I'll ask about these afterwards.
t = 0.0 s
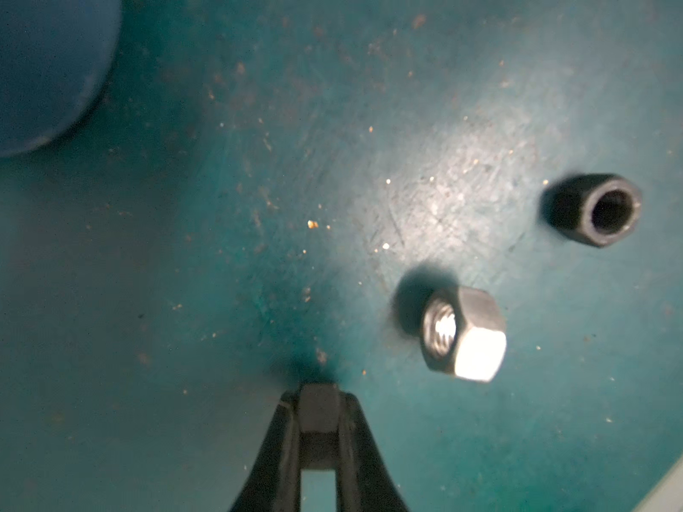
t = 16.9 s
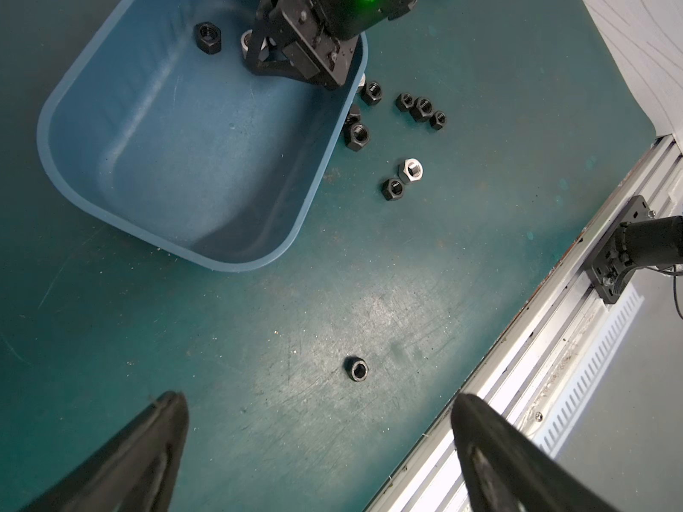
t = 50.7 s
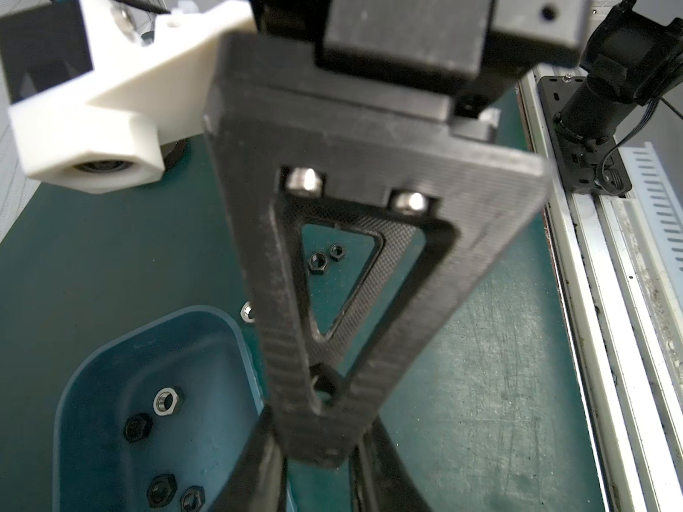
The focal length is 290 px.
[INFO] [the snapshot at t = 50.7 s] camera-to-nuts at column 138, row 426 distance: 27 cm
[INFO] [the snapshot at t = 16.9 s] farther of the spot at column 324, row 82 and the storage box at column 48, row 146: The spot at column 324, row 82
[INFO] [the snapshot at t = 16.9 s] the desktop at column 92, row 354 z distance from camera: 19 cm
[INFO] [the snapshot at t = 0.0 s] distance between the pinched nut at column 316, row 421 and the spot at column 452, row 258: 6 cm
